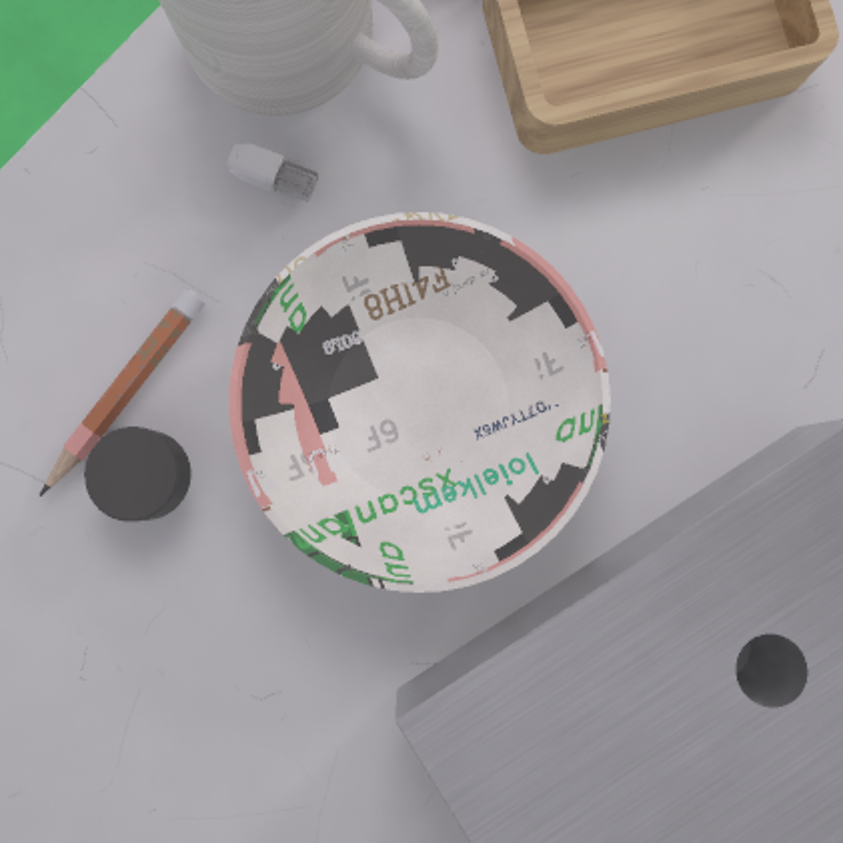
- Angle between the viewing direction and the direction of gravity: 4 deg
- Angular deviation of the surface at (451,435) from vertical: 90 deg
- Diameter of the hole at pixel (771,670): 2.5 cm
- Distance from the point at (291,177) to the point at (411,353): 8.8 cm
